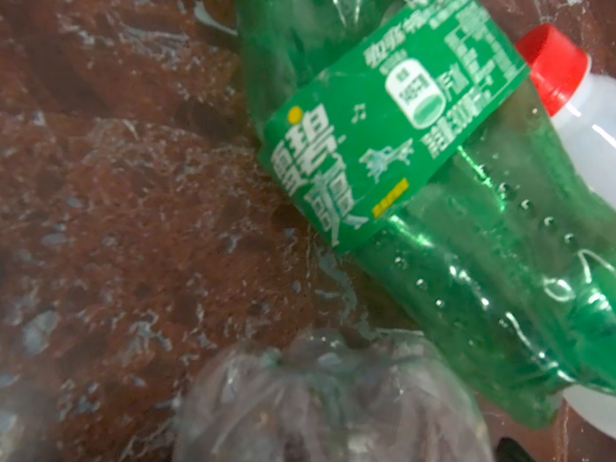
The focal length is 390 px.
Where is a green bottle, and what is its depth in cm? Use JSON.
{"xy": [413, 151], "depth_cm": 8.4}
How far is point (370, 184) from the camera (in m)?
0.081
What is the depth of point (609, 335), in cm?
8.9
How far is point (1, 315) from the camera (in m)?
0.084
